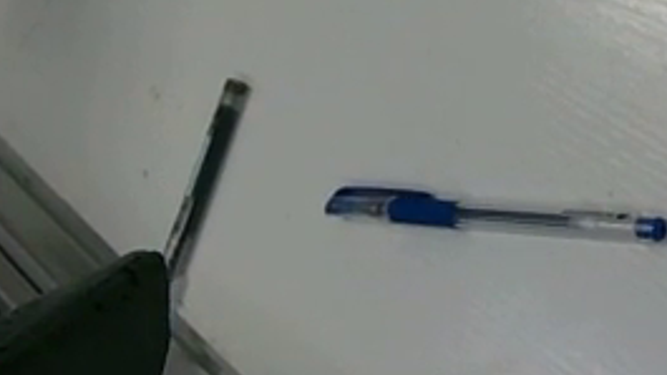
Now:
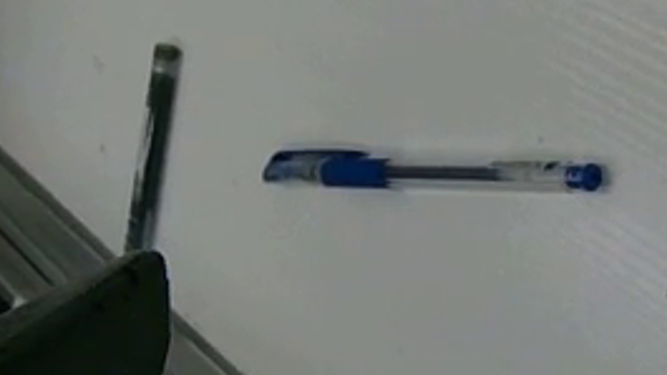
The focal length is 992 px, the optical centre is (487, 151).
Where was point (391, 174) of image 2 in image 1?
[460, 215]
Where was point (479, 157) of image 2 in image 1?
[549, 205]
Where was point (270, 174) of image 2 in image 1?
[333, 208]
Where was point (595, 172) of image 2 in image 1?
[662, 225]
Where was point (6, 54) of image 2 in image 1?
[50, 76]
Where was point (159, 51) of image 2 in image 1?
[229, 85]
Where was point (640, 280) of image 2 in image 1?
out of view
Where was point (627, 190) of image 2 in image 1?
out of view
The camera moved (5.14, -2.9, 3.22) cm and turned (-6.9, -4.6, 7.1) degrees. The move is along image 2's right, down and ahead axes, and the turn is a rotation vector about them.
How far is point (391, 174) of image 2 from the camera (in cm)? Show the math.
In image 1: (460, 215)
Lens distortion: small
With the camera's turn undone = (460, 215) rotated by (6.9, 4.6, -7.1) degrees = (540, 94)
Shift in x = 540 - 391 = 149 px
Pixels from centre = 540 - 487 = 53 px
Depth = (focal length * move right - pixels from centre * move ahead) / shift = (992 * 5.14 - 53 * 3.22) / 149 = (5098.88 - 170.66) / 149 = 4928.22 / 149 = 33.1 cm
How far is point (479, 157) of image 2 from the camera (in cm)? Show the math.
In image 1: (549, 205)
Lens distortion: small
With the camera's turn undone = (549, 205) rotated by (6.9, 4.6, -7.1) degrees = (628, 72)
Shift in x = 628 - 479 = 149 px
Pixels from centre = 628 - 487 = 141 px
Depth = (focal length * move right - pixels from centre * move ahead) / shift = (992 * 5.14 - 141 * 3.22) / 149 = (5098.88 - 454.02) / 149 = 4644.86 / 149 = 31.2 cm
